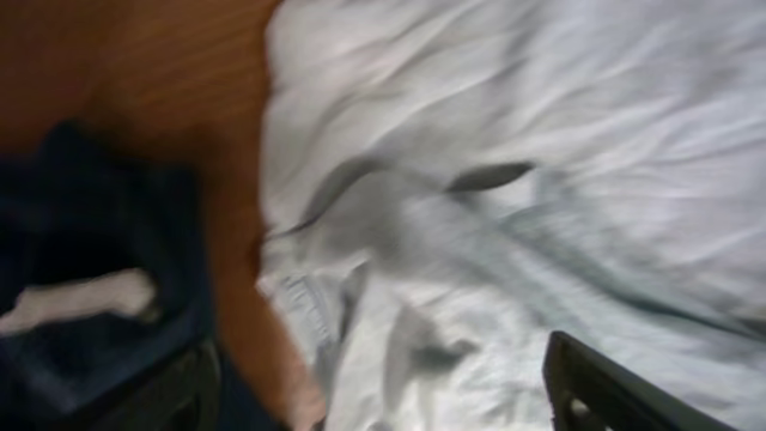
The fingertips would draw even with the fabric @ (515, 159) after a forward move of 0.091 m.
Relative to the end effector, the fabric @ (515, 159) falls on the right.
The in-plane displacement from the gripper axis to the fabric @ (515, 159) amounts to 0.058 m to the right and 0.020 m up.
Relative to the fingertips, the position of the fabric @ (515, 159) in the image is higher.
